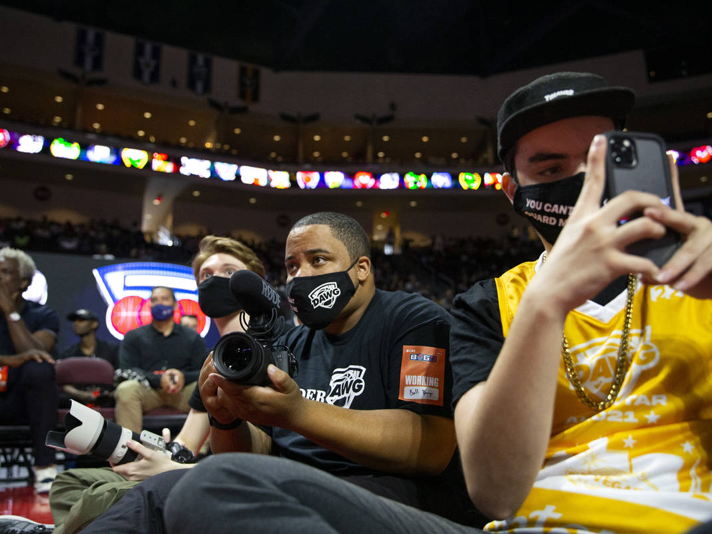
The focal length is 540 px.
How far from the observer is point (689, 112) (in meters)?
20.8

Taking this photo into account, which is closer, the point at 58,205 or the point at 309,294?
the point at 309,294

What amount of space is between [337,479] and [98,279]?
30.3 ft

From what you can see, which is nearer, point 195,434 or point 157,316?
point 195,434

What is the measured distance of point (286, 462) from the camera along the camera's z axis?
781mm

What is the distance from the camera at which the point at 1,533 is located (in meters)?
2.02

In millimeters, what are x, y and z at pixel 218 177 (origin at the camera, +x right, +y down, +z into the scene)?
(-5047, -3299, 20053)

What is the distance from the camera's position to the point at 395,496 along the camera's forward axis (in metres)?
1.33

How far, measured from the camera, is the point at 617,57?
21.1m

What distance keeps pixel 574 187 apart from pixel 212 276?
175cm

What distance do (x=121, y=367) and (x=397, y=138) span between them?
20342 millimetres

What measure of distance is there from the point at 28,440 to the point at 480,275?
624 inches

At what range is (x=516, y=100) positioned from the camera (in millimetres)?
1083

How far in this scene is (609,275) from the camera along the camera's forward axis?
0.70 m

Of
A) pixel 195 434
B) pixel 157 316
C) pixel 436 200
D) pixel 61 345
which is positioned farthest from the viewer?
pixel 436 200

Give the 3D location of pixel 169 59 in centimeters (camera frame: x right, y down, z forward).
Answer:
(-693, -770, 2030)

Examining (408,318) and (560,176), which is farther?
(408,318)

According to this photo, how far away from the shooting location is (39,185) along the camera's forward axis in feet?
65.7

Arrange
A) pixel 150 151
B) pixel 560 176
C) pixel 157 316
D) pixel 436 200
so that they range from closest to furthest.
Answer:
pixel 560 176
pixel 157 316
pixel 150 151
pixel 436 200

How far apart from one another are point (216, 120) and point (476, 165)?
10.5 meters

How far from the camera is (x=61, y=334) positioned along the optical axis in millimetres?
8840

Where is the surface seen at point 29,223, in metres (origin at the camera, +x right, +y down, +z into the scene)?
(-10.29, -1.35, 17.31)

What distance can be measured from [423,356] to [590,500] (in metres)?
0.62
